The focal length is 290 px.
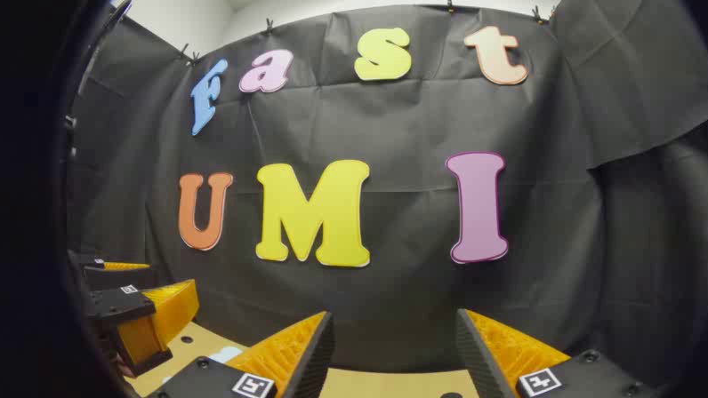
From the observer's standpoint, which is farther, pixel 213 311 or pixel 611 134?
pixel 213 311

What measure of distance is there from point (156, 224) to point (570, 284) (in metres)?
1.64

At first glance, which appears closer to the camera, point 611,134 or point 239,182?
point 611,134

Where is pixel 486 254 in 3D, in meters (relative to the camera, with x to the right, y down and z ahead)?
(0.354, 0.168, 0.718)

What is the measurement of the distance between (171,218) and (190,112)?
552 mm

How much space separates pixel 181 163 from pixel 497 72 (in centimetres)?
130.4

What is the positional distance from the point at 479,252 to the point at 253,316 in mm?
772

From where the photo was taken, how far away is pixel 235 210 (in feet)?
3.16

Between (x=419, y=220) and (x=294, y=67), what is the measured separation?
780 mm

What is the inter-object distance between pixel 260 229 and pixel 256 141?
34.6cm

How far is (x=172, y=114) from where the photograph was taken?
1.20 m

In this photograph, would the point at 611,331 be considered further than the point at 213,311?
No

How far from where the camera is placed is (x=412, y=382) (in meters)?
0.67

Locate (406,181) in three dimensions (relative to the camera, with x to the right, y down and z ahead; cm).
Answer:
(14.5, -5.7, 80.9)

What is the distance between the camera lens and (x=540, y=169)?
0.74m

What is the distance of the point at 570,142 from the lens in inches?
28.72

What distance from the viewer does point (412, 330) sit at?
0.75m

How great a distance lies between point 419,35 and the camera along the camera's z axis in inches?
34.60

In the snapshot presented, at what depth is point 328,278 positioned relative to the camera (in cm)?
82.7

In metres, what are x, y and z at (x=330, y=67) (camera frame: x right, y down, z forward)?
(-0.093, -0.525, 0.931)

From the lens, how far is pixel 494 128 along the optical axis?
0.77 metres
